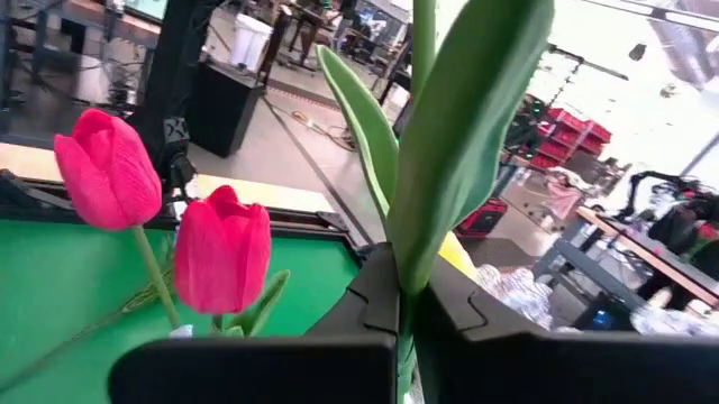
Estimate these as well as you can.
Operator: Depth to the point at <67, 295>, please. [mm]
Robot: about 406 millimeters
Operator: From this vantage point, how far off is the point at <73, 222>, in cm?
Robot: about 49.2 centimeters
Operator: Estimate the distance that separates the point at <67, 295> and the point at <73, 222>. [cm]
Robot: about 13.1 centimeters
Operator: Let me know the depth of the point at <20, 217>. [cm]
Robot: about 46.0 centimeters
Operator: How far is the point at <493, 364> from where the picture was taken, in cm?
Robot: about 4.6 centimeters
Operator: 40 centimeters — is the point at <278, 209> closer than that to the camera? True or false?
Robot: false
